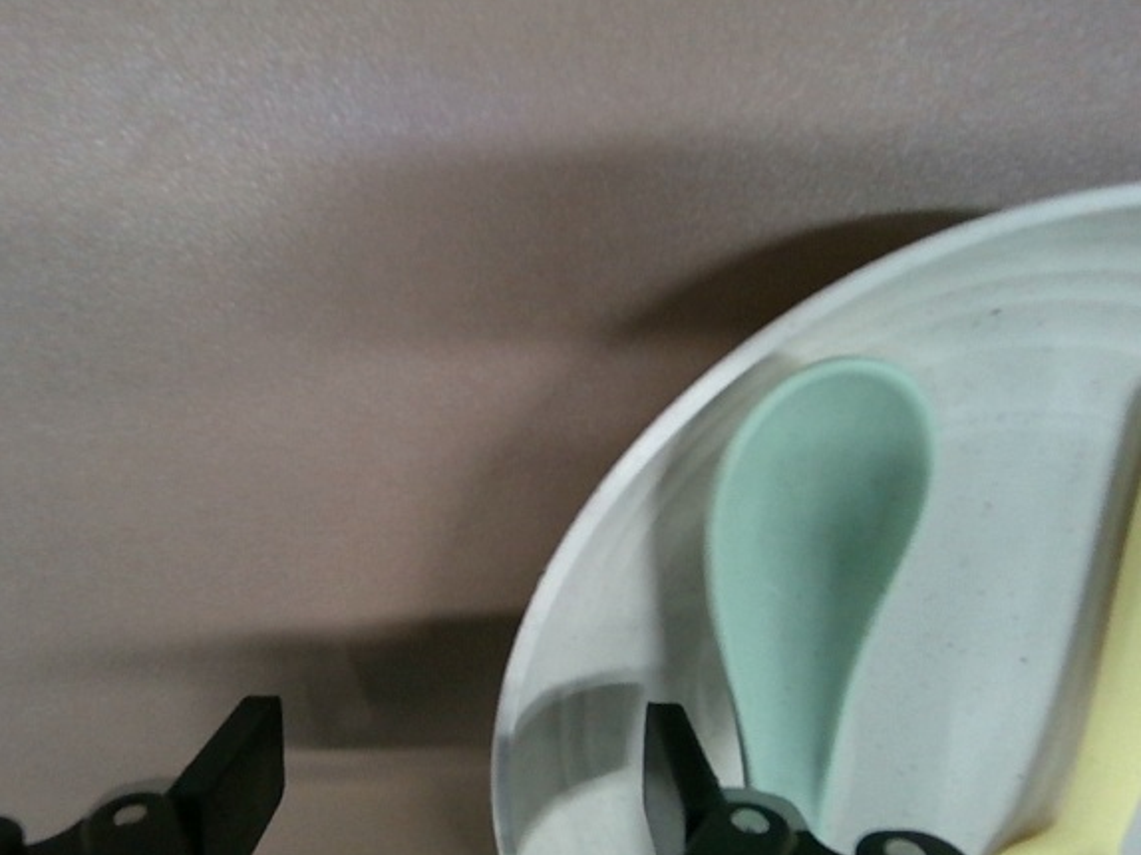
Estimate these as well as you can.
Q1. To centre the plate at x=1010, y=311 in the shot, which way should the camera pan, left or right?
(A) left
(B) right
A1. B

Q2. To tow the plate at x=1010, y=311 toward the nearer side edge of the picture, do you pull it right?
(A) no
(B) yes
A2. B

